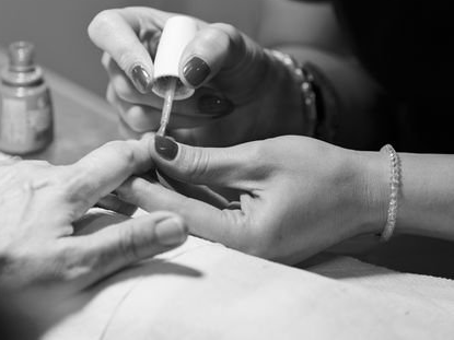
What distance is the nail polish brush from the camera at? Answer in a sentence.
The camera is 490 mm from the nail polish brush.
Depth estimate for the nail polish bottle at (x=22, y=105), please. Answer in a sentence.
I'd say 576 mm.
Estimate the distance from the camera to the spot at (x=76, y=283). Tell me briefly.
About 409 mm.
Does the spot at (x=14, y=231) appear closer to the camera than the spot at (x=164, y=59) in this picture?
yes
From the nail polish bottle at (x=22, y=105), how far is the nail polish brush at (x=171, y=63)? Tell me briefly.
Around 119 mm.
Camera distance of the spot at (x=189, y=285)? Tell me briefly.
Approximately 408 mm.
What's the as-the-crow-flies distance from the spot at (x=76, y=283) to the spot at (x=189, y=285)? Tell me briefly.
roughly 44 mm
